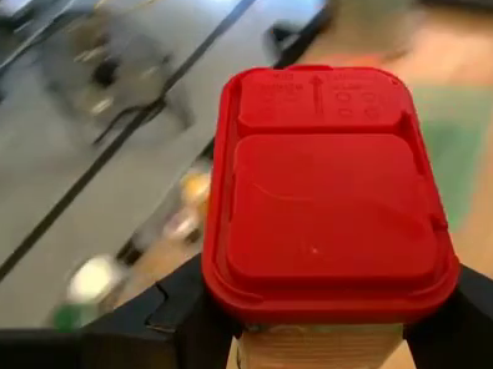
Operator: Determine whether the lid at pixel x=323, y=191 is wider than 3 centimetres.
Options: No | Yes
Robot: Yes
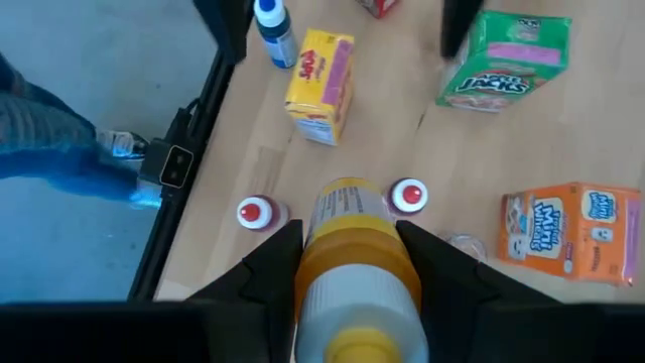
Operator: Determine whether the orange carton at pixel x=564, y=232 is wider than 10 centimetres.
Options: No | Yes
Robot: No
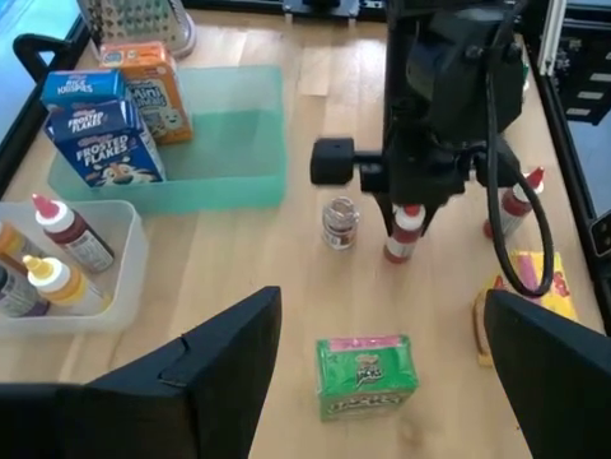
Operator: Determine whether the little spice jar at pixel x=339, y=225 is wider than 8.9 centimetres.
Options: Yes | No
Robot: No
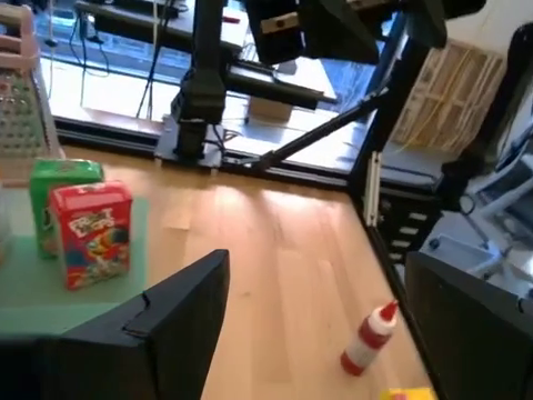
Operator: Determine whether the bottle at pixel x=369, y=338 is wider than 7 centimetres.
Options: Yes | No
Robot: No
